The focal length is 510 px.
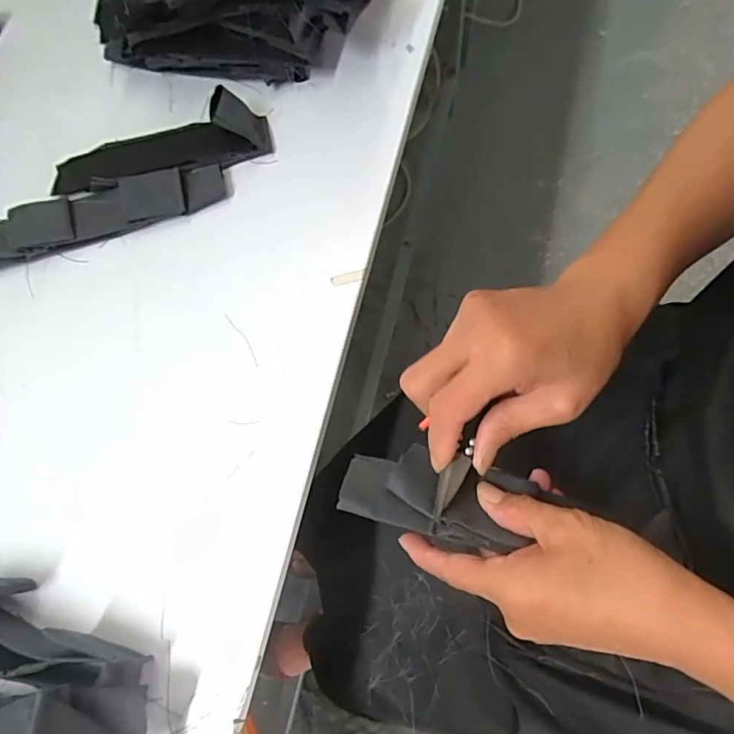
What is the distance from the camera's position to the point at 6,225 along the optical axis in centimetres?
46.6

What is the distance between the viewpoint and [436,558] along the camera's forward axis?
0.848ft

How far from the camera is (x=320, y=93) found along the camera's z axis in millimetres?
506

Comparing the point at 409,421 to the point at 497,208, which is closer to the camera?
the point at 409,421

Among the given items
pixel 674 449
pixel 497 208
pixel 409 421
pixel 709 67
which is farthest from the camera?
pixel 709 67

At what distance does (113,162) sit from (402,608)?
19.58 inches

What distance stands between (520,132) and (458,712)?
4.541 feet

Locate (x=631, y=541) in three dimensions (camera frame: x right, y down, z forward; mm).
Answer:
(116, 77, 215)

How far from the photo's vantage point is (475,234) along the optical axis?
52.79 inches

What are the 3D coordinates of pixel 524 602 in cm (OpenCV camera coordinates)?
(6.9, 10.3, 21.3)

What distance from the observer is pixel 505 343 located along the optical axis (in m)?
0.223

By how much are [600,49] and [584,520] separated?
1.679 meters

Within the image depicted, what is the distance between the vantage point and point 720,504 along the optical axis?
253 mm

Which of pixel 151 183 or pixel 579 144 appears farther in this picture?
pixel 579 144

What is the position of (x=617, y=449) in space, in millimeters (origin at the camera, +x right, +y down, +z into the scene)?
(167, 57, 334)

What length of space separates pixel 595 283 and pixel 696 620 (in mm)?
157

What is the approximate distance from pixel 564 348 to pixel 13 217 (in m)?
0.483

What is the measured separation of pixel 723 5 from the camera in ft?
5.153

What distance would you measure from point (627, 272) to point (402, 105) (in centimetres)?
33.1

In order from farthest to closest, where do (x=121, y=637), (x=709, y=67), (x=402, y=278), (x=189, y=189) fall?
(x=709, y=67) > (x=402, y=278) > (x=189, y=189) > (x=121, y=637)

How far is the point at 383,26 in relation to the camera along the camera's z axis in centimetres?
54.2

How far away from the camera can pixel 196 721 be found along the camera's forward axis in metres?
0.304

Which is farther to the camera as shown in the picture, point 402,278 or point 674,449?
point 402,278
